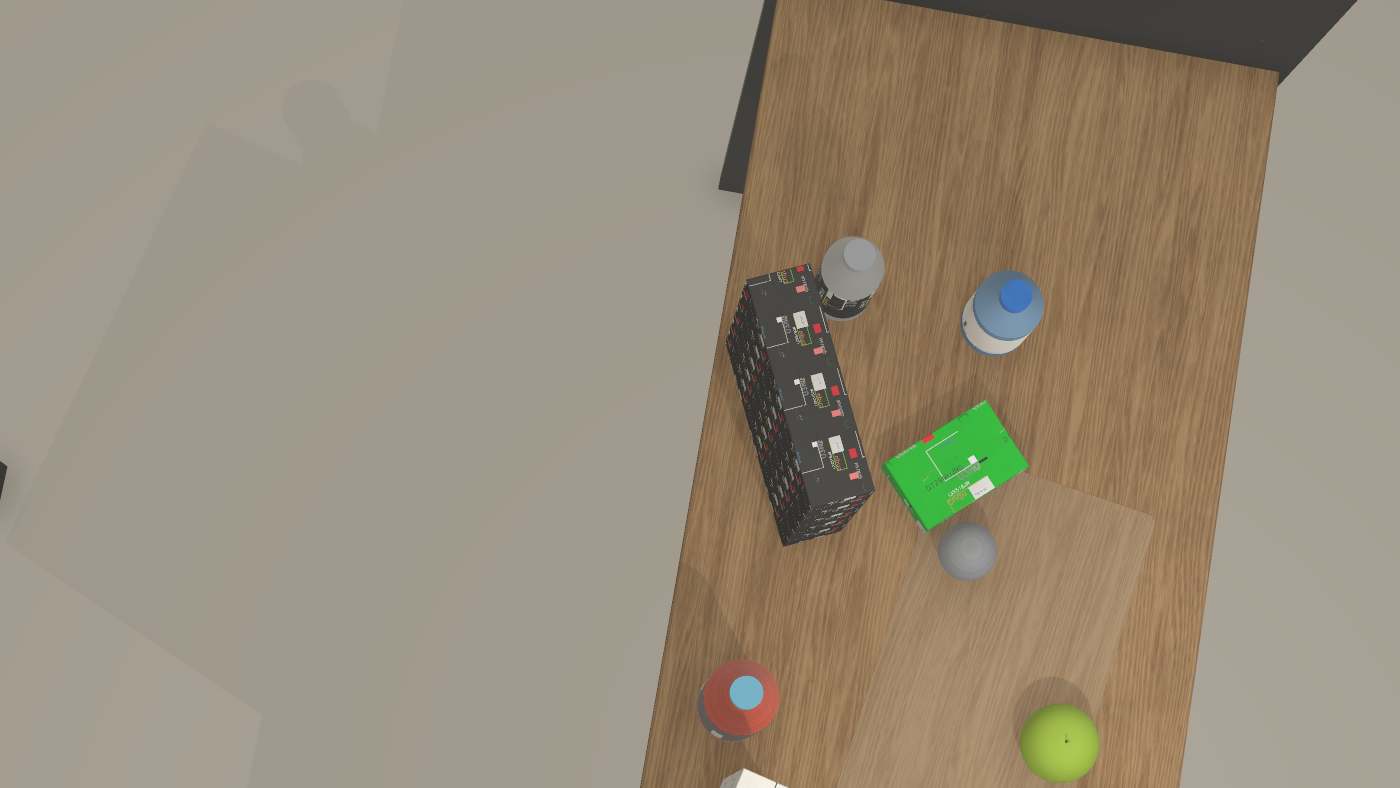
Seen from the camera, the box at (797, 406) lies at a depth of 8 feet.
By my estimate, pixel (800, 363) is 8 feet from the camera.
The ball at (967, 551) has a depth from the camera of 9 feet.
The ball at (967, 551) and pixel (857, 238) sit about 1 foot from each other.
From the viewpoint of this photo, the bottle at (849, 277) is 9 feet away.
In camera coordinates, pixel (830, 397) has a depth of 8 feet.
The distance from the box at (797, 406) to pixel (630, 176) is 4 feet.
